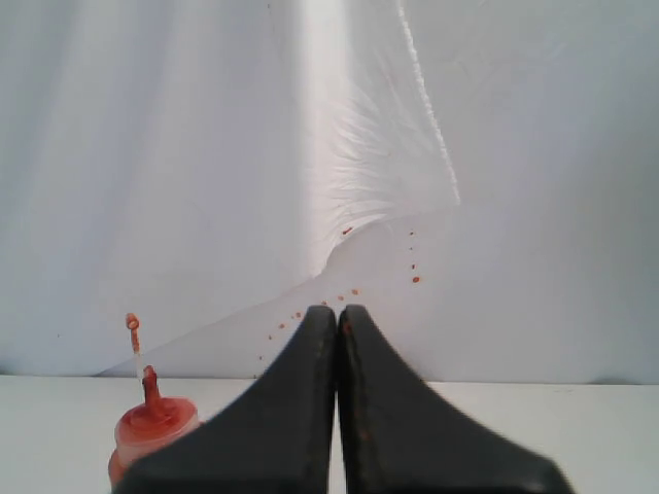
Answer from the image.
[request] Could you work out the distance between the spot at (367, 245) and the bottle located at (152, 423)? Reply in plain English.
[reply] Approximately 36 cm.
[request] How far back from the lens is the spot at (293, 167)? Reply in plain English.
[reply] 58 cm from the camera.
[request] Guess how far the spot at (387, 373) is from the lens. Reply in plain English.
[reply] Somewhere near 8 cm.
[request] camera to the bottle located at (152, 423) distance pls
Reply in plain English.
[reply] Estimated at 34 cm.
